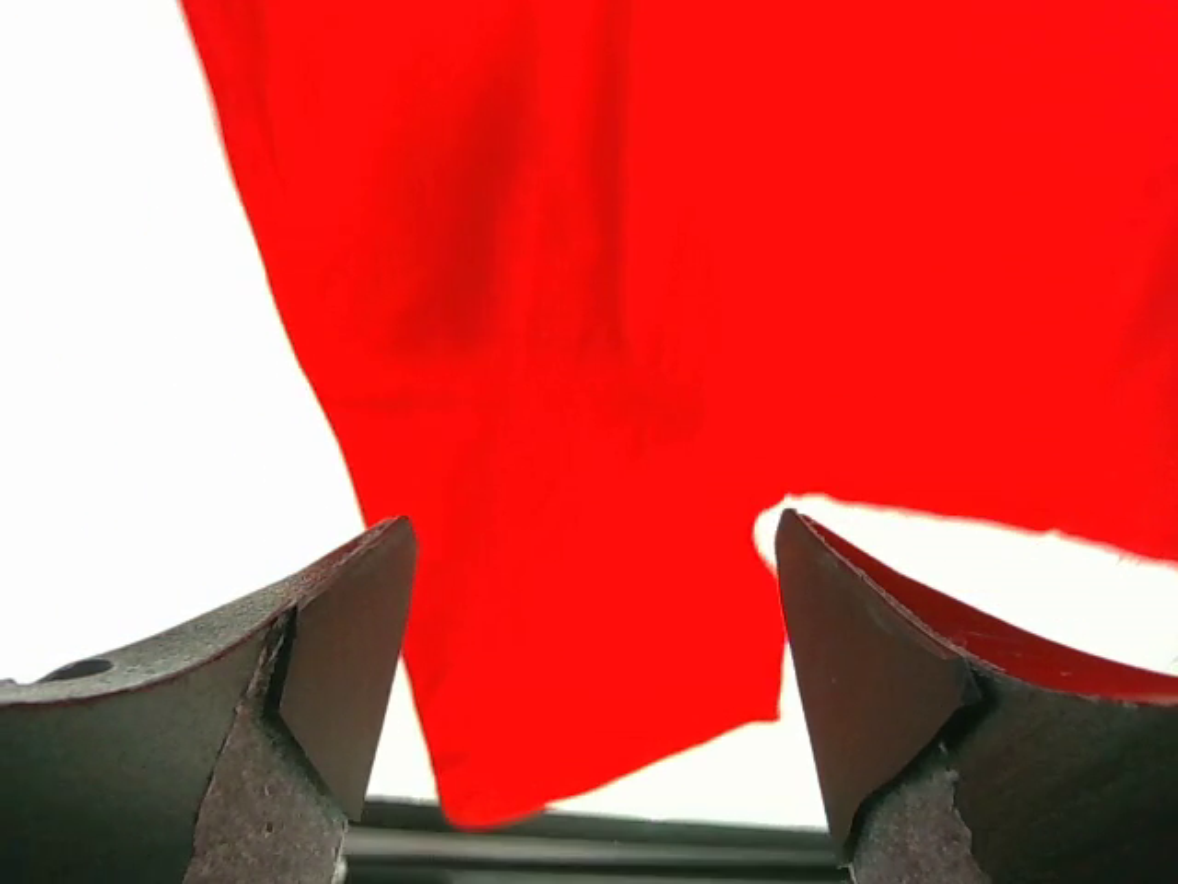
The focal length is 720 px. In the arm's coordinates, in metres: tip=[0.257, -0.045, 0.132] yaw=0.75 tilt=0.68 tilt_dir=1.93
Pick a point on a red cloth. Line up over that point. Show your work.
Red cloth: at (628, 271)
Spot straight below the gripper: (496, 415)
Error right in the image ≈ 0.048 m
Error up in the image ≈ 0.050 m
Image right, in the arm's axes = (cos(yaw), sin(yaw)) = (cos(0.75), sin(0.75)) = (0.732, 0.682)
Image up, in the arm's axes = (-sin(yaw), cos(yaw)) = (-0.682, 0.732)
Move = error right × image right + error up × image up = 0.048 × (0.732, 0.682) + 0.050 × (-0.682, 0.732) = (0.001, 0.069) m
Goal = tip + move = (0.257, -0.045) + (0.001, 0.069) = (0.258, 0.024) m
Length of the move = √(0.001² + 0.069²) = 0.069 m
Lined up already (within 0.02 m)? 0.069 ≥ 0.02, so no
